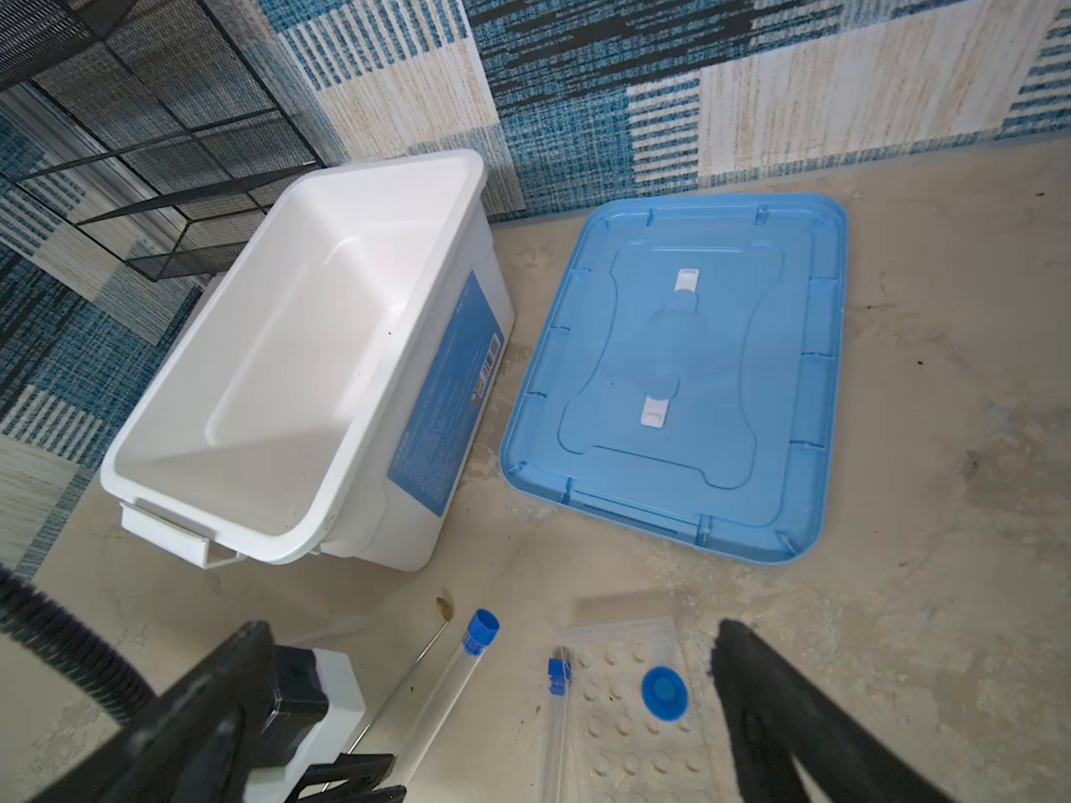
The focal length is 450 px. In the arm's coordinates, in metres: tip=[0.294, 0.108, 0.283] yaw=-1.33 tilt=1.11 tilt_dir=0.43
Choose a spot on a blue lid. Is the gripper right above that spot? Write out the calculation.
Blue lid: at (672, 422)
Spot straight below the gripper: (631, 706)
Gap right in the picture ≈ 0.067 m
Gap up in the picture ≈ 0.185 m
Picture right, in the arm's axes = (cos(yaw), sin(yaw)) = (cos(-1.33), sin(-1.33)) = (0.238, -0.971)
Picture up, in the arm's axes = (-sin(yaw), cos(yaw)) = (0.971, 0.238)
Move = gap right * picture right + gap up * picture up = 0.067 * (0.238, -0.971) + 0.185 * (0.971, 0.238) = (0.196, -0.021) m
Target = tip + move = (0.294, 0.108) + (0.196, -0.021) = (0.490, 0.087) m
Length of the move = sqrt(0.196^2 + (-0.021)^2) = 0.197 m
Lined up (within 0.02 m)? 0.197 >= 0.02, so no
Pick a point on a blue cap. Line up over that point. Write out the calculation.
Blue cap: at (663, 684)
Spot straight below the gripper: (631, 706)
Gap right in the picture ≈ 0.029 m
Gap up in the picture ≈ 0.001 m
Picture right, in the arm's axes = (cos(yaw), sin(yaw)) = (cos(-1.33), sin(-1.33)) = (0.238, -0.971)
Picture up, in the arm's axes = (-sin(yaw), cos(yaw)) = (0.971, 0.238)
Move = gap right * picture right + gap up * picture up = 0.029 * (0.238, -0.971) + 0.001 * (0.971, 0.238) = (0.008, -0.028) m
Target = tip + move = (0.294, 0.108) + (0.008, -0.028) = (0.302, 0.080) m
Length of the move = sqrt(0.008^2 + (-0.028)^2) = 0.029 m
Lined up already (within 0.02 m)? 0.029 >= 0.02, so no
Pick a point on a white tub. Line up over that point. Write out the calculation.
White tub: at (257, 461)
Spot straight below the gripper: (631, 706)
Gap right in the picture ≈ -0.317 m
Gap up in the picture ≈ 0.192 m
Picture right, in the arm's axes = (cos(yaw), sin(yaw)) = (cos(-1.33), sin(-1.33)) = (0.238, -0.971)
Picture up, in the arm's axes = (-sin(yaw), cos(yaw)) = (0.971, 0.238)
Move = gap right * picture right + gap up * picture up = -0.317 * (0.238, -0.971) + 0.192 * (0.971, 0.238) = (0.111, 0.354) m
Target = tip + move = (0.294, 0.108) + (0.111, 0.354) = (0.405, 0.462) m
Length of the move = sqrt(0.111^2 + 0.354^2) = 0.371 m
Lined up already (within 0.02 m)? 0.371 >= 0.02, so no
